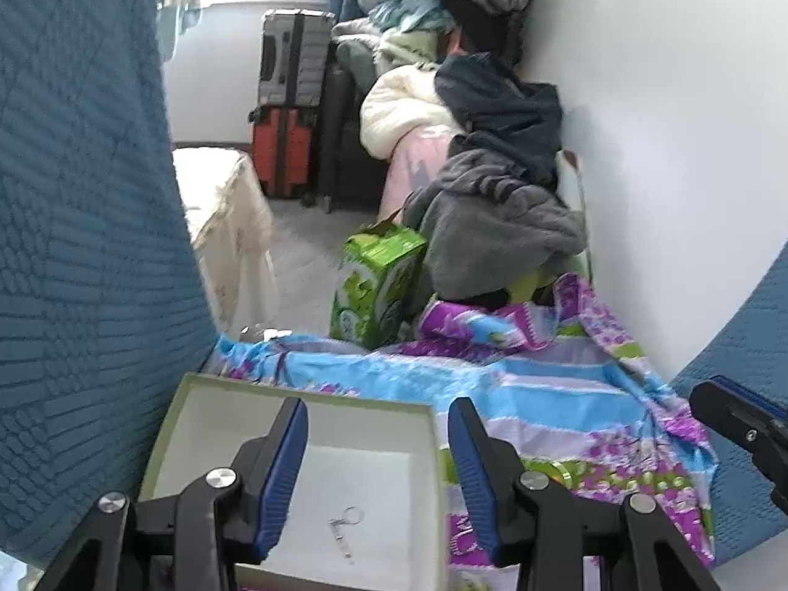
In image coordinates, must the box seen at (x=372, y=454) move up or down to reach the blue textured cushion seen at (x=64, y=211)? up
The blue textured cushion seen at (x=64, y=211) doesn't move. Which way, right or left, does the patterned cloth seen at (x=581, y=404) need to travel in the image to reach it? left
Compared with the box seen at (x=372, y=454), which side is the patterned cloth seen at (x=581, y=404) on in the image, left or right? right
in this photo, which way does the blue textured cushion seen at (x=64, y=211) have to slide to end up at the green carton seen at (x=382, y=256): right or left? right
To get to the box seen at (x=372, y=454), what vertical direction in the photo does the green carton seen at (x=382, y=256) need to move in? down
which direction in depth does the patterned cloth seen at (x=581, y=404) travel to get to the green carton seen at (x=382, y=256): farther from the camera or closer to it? farther
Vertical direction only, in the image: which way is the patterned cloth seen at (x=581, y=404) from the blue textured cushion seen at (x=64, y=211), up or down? down
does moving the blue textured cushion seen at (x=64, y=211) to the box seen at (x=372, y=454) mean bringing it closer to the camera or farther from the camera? farther
